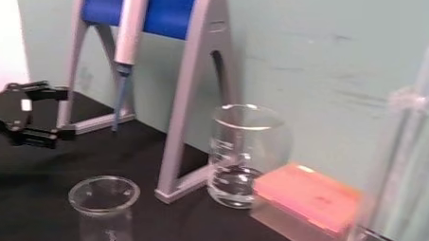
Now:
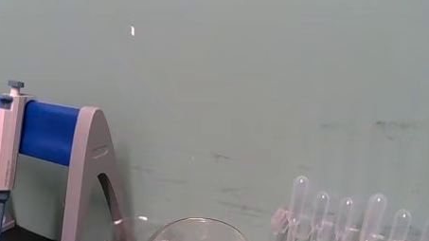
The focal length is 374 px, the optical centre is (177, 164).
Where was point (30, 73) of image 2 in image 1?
out of view
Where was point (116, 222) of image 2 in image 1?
[225, 107]
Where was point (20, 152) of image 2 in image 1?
[144, 30]
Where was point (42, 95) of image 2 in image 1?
out of view
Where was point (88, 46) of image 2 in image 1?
out of view
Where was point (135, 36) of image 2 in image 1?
out of view
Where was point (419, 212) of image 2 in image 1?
out of view
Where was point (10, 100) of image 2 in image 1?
out of view
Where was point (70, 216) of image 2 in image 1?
[183, 87]
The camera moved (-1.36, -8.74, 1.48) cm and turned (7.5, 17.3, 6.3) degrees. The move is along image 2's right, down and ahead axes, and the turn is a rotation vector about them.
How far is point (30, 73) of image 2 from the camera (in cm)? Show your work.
In image 1: out of view, so can't triangulate
Depth ~ 57.8 cm
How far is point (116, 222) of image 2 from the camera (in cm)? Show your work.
In image 1: (225, 107)
Lens distortion: small
Without the rotation = (225, 107) rotated by (-7.5, -17.3, -6.3) degrees = (107, 158)
Parallax in y = 158 - 222 = -64 px
Pixels from centre = 158 - 164 = -6 px
Depth = (focal length * move down - pixels from centre * move ahead) / parallax = (374 * (-8.74) - (-6) * 1.48) / (-64) = (-3268.76 - (-8.88)) / (-64) = -3259.88 / (-64) = 50.9 cm
